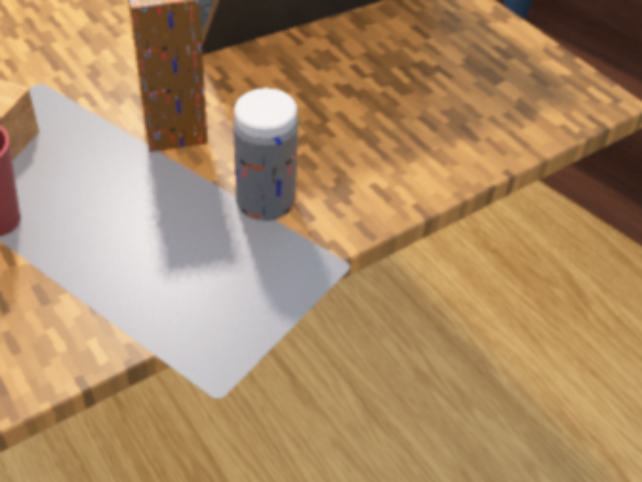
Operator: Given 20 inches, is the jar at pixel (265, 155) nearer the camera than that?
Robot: No
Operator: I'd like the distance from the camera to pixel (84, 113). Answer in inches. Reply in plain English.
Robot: 41.1 inches, roughly.
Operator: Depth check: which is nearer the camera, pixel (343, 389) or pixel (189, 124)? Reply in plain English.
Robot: I'd say pixel (189, 124).
